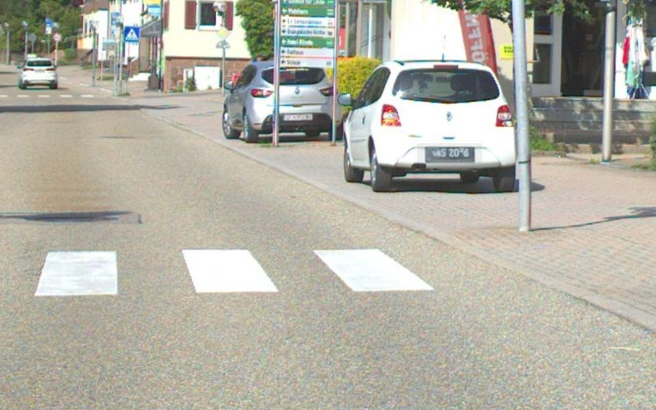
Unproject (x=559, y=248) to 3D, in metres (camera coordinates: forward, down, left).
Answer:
(22.05, 0.34, -1.80)

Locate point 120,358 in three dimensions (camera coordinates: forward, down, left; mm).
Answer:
(14283, 759, 1037)

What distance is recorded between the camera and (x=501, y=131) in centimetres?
3127

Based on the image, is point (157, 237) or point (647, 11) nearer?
point (157, 237)

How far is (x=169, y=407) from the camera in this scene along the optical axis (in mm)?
12270

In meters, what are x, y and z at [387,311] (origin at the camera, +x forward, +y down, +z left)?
(16.69, 0.62, -0.35)

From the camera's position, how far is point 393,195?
3033cm

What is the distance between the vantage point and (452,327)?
15817mm

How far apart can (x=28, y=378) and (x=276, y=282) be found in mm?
5641

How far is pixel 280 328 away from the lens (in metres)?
15.7

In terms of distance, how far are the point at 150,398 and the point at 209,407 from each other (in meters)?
0.44

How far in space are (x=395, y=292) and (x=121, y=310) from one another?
2.00 meters

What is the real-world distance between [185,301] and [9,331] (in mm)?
2071

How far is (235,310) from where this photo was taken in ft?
55.0

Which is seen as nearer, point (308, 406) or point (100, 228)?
point (308, 406)

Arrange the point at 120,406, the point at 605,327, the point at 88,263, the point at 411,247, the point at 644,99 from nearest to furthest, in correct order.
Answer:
the point at 120,406 → the point at 605,327 → the point at 88,263 → the point at 411,247 → the point at 644,99

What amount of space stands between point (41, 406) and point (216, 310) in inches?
181

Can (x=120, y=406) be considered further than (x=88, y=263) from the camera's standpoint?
No

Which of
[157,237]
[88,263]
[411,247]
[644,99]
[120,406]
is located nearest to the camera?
[120,406]

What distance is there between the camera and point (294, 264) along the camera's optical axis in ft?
66.7

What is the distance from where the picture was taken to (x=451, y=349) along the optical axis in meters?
14.7

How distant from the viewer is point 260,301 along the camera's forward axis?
56.9 ft

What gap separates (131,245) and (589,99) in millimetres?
25351
